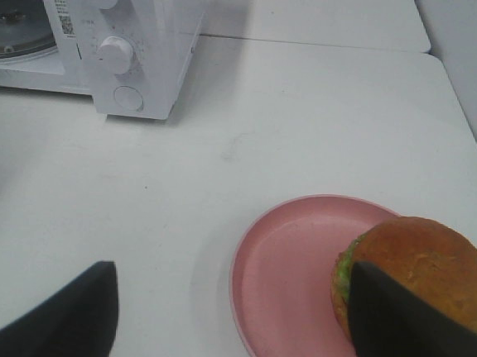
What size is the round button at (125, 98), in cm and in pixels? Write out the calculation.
Actual size ≈ 3.4 cm
Edges: (114, 98), (142, 98)
Size in the image = 142 − 114 = 28 px
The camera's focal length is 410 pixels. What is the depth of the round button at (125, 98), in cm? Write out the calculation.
Depth = focal length × actual size / size in the image = 410 × 3.4 / 28 = 49.8 cm
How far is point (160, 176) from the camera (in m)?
0.483
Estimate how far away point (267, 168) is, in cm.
49.6
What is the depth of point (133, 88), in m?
0.494
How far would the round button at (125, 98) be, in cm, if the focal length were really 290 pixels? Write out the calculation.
Depth = focal length × actual size / size in the image = 290 × 3.4 / 28 = 35.2 cm
